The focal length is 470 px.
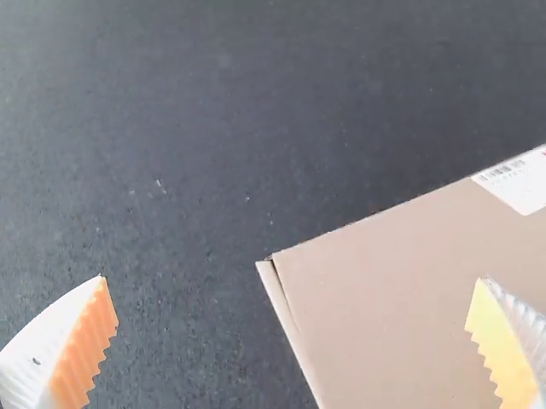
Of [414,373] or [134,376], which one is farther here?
[134,376]

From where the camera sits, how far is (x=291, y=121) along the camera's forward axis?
12.11 inches

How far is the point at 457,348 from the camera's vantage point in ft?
0.550

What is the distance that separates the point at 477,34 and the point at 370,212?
0.177 m

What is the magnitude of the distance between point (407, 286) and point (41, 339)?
135 mm

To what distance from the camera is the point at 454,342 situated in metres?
0.169

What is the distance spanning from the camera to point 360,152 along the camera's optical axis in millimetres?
297

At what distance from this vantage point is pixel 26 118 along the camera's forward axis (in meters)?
0.332

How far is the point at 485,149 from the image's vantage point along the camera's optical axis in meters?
0.291

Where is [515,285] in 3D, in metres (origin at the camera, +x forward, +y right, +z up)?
(0.174, 0.092, -0.030)

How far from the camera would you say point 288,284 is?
183 mm

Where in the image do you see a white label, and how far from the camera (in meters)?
(520,182), 0.188 meters

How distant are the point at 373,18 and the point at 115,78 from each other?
8.15 inches

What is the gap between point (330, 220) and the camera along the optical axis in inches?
11.19

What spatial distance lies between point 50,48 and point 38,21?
5.7cm

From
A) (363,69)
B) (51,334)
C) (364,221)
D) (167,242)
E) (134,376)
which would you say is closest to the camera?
(51,334)

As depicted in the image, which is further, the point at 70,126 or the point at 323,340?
the point at 70,126

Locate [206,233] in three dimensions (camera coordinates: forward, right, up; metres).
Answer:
(0.287, -0.054, -0.012)
